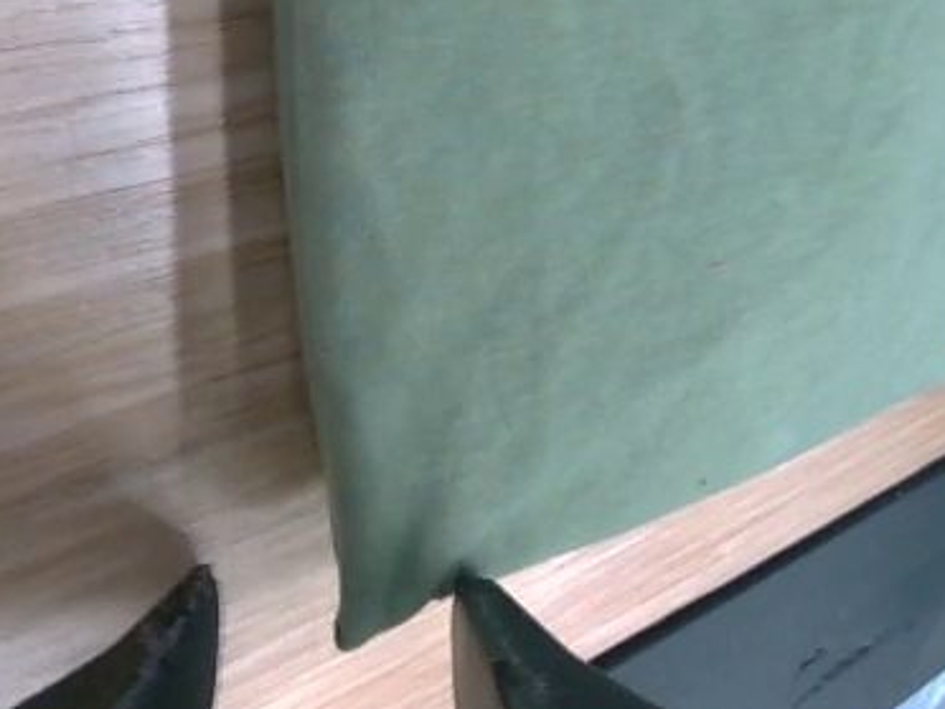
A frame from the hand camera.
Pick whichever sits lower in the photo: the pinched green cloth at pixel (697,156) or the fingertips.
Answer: the fingertips
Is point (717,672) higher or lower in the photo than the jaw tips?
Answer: lower
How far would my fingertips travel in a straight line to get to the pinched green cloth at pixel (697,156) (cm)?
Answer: 9.5
